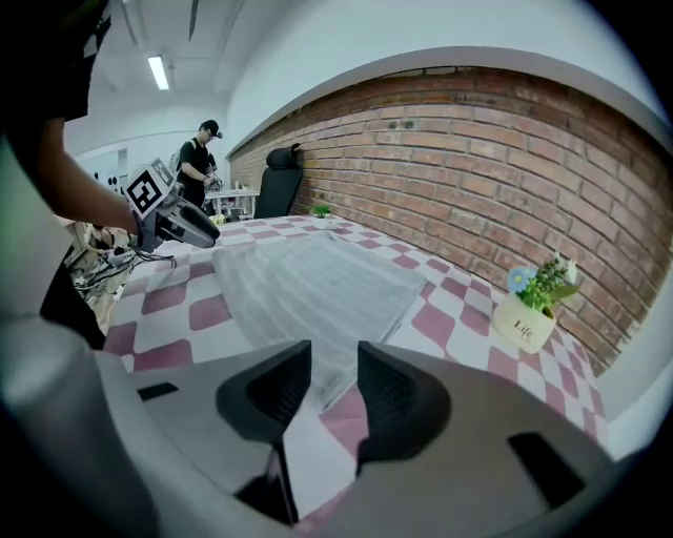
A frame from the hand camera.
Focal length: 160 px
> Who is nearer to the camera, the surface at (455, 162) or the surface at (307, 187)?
The surface at (455, 162)
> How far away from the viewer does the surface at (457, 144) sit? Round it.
0.36 metres
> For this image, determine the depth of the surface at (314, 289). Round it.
0.27 metres
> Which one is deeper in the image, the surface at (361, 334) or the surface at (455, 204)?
The surface at (455, 204)
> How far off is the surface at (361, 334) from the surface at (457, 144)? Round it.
0.61 metres
